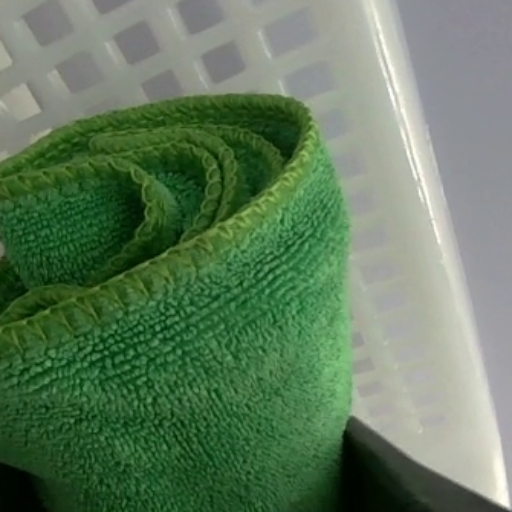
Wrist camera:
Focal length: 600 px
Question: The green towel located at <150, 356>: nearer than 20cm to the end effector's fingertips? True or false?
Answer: True.

